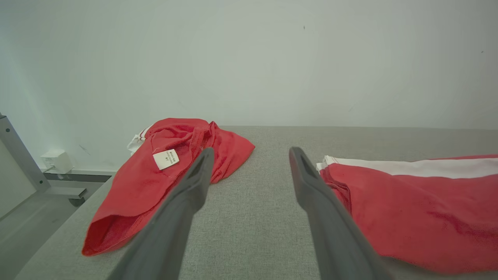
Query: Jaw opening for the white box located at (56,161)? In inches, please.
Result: approximately 4.1 inches
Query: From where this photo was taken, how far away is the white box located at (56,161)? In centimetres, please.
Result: approximately 76.1 centimetres
